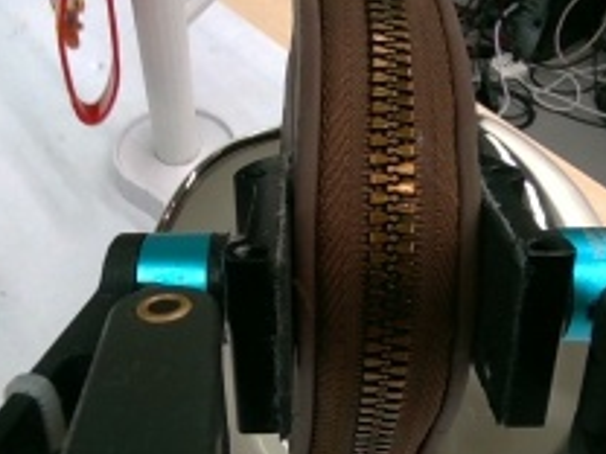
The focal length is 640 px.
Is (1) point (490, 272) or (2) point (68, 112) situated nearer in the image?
(1) point (490, 272)

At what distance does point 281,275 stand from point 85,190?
23.0cm

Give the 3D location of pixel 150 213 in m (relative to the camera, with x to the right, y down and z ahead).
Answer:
(-0.068, -0.006, 0.285)

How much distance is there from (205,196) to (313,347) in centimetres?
9.7

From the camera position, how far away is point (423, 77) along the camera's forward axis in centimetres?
9.9

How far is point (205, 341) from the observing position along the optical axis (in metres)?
0.069

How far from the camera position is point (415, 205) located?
93mm

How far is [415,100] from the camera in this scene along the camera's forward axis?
0.097 metres

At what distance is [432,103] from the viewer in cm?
9.7

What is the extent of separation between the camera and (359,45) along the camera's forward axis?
0.101 m

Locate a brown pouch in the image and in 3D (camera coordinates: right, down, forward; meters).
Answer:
(377, 187), at (0.011, -0.006, 0.093)

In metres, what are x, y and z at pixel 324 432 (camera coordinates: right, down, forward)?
(0.004, 0.033, 0.101)

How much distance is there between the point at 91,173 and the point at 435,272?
0.240 m

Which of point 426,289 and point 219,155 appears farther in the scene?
point 219,155

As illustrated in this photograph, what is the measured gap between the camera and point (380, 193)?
0.305 ft

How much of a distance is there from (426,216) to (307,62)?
0.031m

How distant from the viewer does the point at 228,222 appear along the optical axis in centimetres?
18.0

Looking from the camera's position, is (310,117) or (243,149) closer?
(310,117)
